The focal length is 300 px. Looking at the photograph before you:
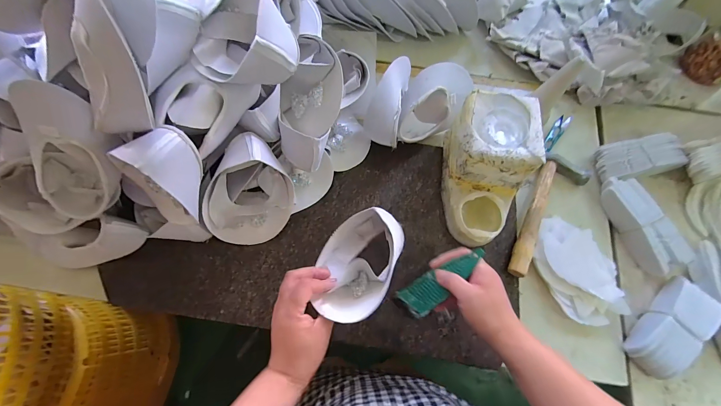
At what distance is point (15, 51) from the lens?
373mm

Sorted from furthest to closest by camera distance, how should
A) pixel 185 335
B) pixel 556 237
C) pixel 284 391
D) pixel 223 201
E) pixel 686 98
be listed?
1. pixel 185 335
2. pixel 686 98
3. pixel 556 237
4. pixel 223 201
5. pixel 284 391

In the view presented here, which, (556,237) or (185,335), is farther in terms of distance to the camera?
(185,335)

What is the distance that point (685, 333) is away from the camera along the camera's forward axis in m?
0.43

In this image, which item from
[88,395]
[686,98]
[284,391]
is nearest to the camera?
[284,391]

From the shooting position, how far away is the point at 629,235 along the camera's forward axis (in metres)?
0.50

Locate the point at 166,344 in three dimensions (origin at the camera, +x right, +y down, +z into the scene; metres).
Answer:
(-0.688, 0.500, 1.078)

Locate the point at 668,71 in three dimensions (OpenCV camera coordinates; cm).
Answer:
(58.2, -24.9, 57.6)

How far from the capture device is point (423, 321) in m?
0.45

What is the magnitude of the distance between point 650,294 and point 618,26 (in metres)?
0.51

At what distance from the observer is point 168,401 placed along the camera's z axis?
3.474 feet

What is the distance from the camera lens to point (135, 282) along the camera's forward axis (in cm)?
46.7

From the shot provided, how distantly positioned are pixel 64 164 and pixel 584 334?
78.5 centimetres

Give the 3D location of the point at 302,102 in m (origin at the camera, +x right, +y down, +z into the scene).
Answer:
(-0.081, -0.142, 0.430)

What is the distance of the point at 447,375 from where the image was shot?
954 mm

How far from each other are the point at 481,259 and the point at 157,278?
47.2 centimetres

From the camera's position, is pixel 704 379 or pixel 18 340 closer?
pixel 704 379

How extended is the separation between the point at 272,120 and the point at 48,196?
288 millimetres

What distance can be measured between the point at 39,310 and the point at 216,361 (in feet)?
1.96

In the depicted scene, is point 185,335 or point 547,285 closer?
point 547,285

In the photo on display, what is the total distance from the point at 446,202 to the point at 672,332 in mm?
363

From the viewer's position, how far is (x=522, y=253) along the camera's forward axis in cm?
46.4

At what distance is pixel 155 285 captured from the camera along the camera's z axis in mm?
465
